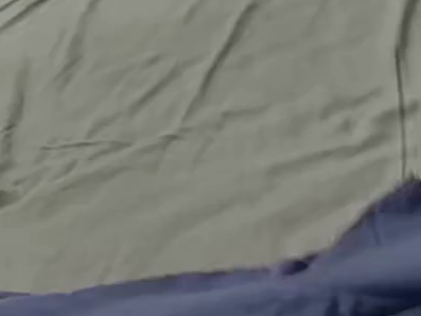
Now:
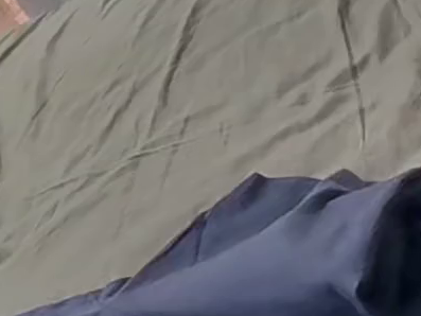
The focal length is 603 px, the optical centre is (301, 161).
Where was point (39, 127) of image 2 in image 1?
[69, 80]
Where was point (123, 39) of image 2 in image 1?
[170, 17]
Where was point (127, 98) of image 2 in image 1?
[167, 76]
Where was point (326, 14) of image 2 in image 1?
[381, 48]
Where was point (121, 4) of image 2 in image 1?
out of view
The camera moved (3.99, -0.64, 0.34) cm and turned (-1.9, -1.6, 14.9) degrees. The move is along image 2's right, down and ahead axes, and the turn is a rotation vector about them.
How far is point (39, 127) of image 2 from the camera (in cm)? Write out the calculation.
In image 1: (69, 80)
Lens distortion: too large to triangulate
Depth by eye ≈ 69.8 cm
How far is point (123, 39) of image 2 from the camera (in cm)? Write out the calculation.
In image 1: (170, 17)
Lens distortion: too large to triangulate
Depth by eye ≈ 82.1 cm
